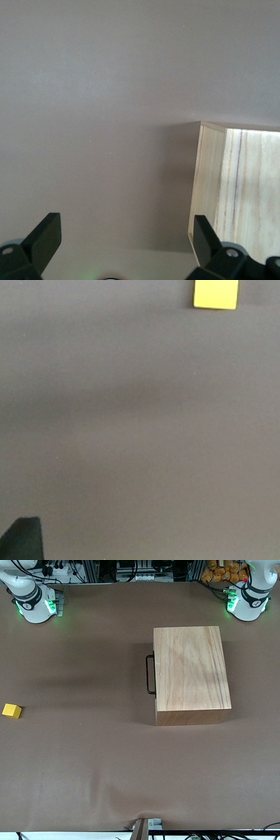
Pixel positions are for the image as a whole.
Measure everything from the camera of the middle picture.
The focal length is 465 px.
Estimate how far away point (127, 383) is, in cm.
61.1
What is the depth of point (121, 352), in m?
0.600
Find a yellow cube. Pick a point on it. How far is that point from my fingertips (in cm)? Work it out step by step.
Where the fingertips would meet: pixel (179, 522), depth: about 16.4 cm
Yellow cube: pixel (215, 287), depth: about 53.6 cm
Forward = object depth - fingertip depth = 53.6 - 16.4 = 37.2 cm
Right of the fingertips: about 1.8 cm
Down from the fingertips: about -13.6 cm
Straight-line distance = sqrt(forward^2 + right^2 + down^2) = sqrt(37.2^2 + 1.8^2 + (-13.6)^2) = 39.6 cm
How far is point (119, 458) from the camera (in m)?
0.639
